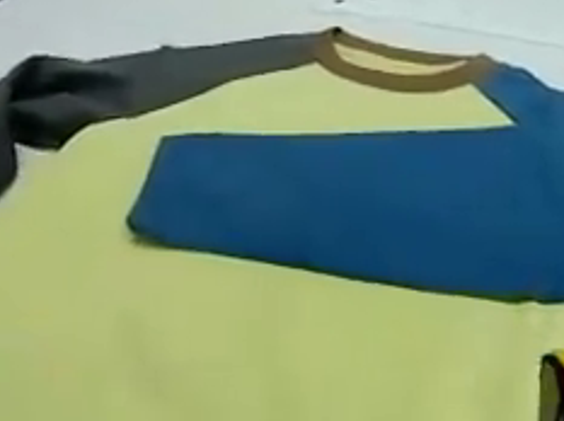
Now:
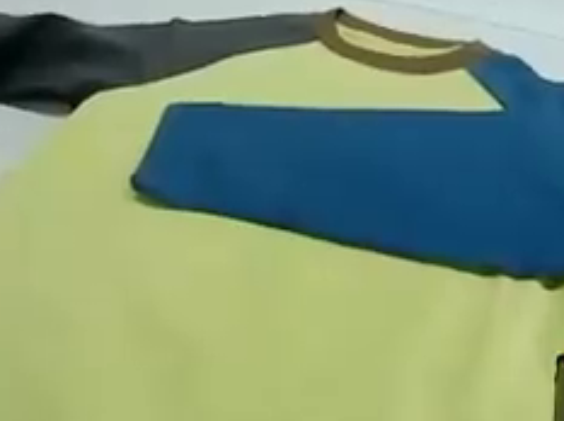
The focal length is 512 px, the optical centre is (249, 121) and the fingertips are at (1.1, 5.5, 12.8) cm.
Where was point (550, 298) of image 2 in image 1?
out of view
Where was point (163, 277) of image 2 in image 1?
[167, 324]
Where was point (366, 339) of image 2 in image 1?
[390, 380]
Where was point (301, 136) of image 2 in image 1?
[306, 165]
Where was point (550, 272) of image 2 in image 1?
out of view
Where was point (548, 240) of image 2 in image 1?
out of view
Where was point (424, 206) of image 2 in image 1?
[442, 233]
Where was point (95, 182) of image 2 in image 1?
[89, 224]
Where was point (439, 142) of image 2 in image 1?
[450, 162]
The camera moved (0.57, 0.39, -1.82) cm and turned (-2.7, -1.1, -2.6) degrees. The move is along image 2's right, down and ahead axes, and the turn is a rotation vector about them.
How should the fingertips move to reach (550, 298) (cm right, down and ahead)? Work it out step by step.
In image 1: out of view, so can't triangulate
Estimated depth: about 19.9 cm
Right of the camera: about 14.0 cm
Down from the camera: about 8.3 cm
Offset = (right, down, depth) - fingertips = (14.0, 8.3, 19.9) - (1.1, 5.5, 12.8) = (12.9, 2.8, 7.1) cm
Would the fingertips close on that exact spot? no
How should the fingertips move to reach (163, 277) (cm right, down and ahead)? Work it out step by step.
In image 1: (167, 324)
Lens distortion: too large to triangulate
Estimated depth: about 24.1 cm
Right of the camera: about -4.2 cm
Down from the camera: about 7.6 cm
Offset = (right, down, depth) - fingertips = (-4.2, 7.6, 24.1) - (1.1, 5.5, 12.8) = (-5.3, 2.1, 11.3) cm
Would the fingertips close on that exact spot? no
